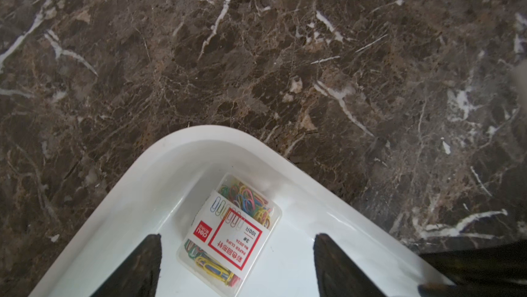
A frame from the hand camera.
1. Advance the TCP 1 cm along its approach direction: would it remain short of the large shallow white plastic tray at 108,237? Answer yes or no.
Yes
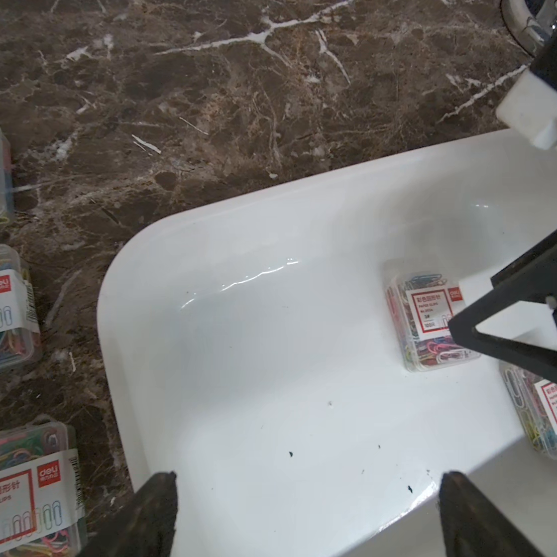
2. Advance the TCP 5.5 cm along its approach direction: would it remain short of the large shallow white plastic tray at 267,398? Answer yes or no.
Yes
